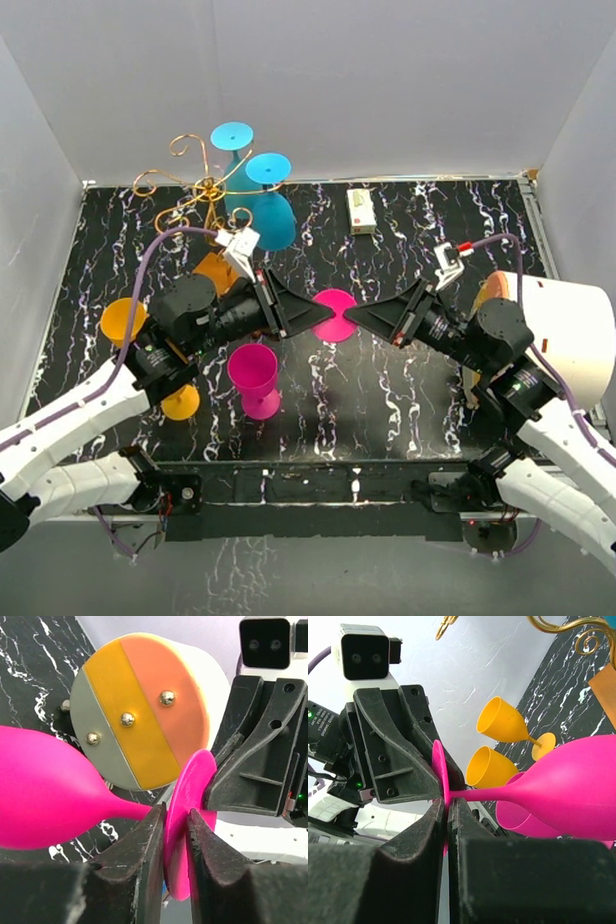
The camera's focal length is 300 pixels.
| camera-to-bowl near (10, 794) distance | 160 millimeters |
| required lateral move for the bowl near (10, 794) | left |
